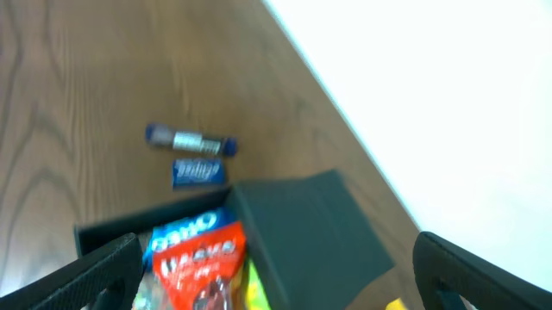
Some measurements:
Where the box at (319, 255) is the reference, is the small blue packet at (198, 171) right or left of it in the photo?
left
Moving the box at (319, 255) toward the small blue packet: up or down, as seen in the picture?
up
